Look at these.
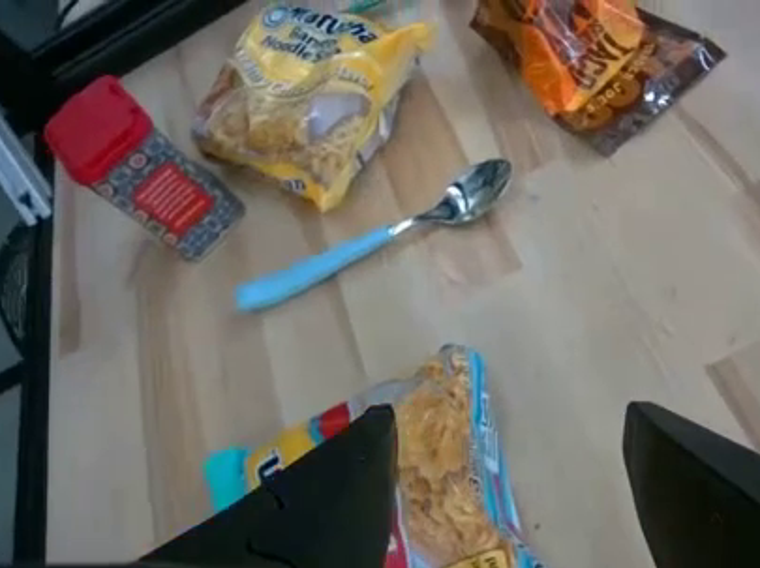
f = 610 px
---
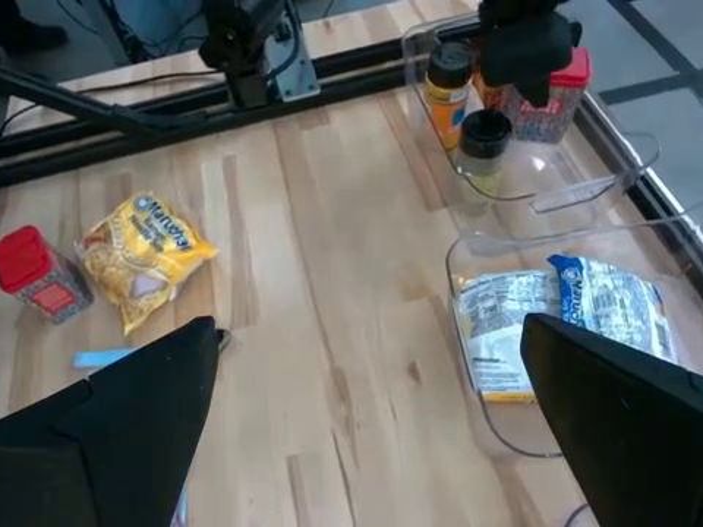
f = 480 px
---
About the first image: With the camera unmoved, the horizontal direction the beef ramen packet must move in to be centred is left.
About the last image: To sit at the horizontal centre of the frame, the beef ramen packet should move right.
